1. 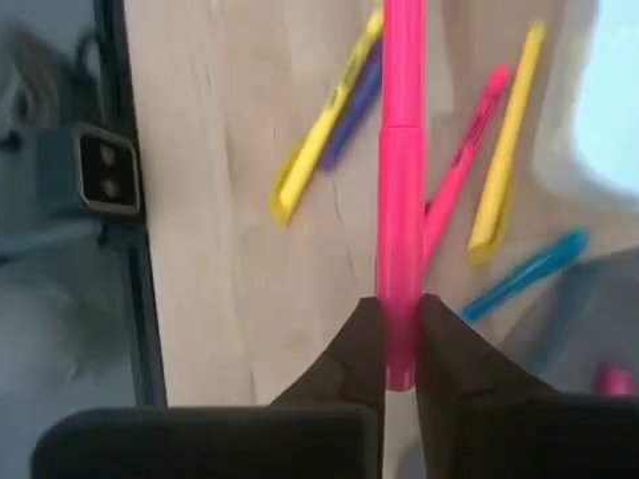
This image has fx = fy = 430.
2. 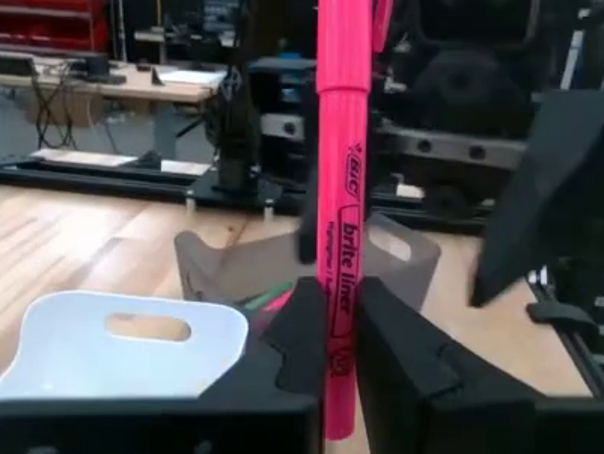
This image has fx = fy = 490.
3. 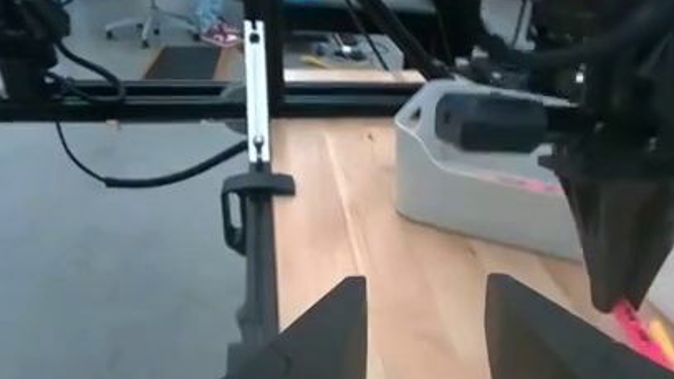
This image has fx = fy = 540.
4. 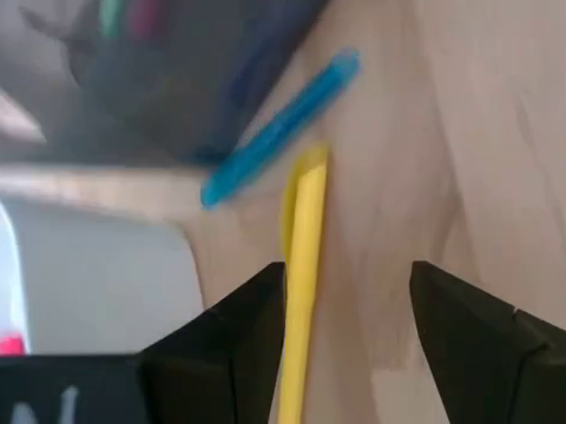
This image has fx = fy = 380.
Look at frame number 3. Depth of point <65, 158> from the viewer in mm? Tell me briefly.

Point <65, 158> appears at a camera distance of 2380 millimeters.

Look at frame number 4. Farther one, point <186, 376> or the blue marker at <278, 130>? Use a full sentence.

Of the pair point <186, 376> and the blue marker at <278, 130>, the one farther out is the blue marker at <278, 130>.

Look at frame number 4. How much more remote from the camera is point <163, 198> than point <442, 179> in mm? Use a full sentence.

The additional distance from the camera to point <163, 198>, beyond point <442, 179>, is 49 millimeters.

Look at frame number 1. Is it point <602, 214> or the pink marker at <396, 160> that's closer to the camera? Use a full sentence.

Of the pink marker at <396, 160> and point <602, 214>, the one nearer the lens is the pink marker at <396, 160>.

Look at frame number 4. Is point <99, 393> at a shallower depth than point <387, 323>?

Yes.

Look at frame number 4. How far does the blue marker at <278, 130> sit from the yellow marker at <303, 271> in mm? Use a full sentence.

The yellow marker at <303, 271> and the blue marker at <278, 130> are 59 millimeters apart.

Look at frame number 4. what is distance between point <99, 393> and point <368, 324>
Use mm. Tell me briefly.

The straight-line distance between point <99, 393> and point <368, 324> is 124 millimeters.

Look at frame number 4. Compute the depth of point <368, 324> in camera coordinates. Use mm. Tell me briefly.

Measured from the camera, point <368, 324> is 147 millimeters away.

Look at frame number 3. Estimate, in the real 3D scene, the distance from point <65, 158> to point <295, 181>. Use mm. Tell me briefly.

The distance separating point <65, 158> and point <295, 181> is roughly 2195 millimeters.

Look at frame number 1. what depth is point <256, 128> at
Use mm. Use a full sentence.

From where the picture was taken, point <256, 128> is about 265 millimeters away.

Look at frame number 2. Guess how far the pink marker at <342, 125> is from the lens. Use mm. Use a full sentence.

The pink marker at <342, 125> appears at a camera distance of 98 millimeters.

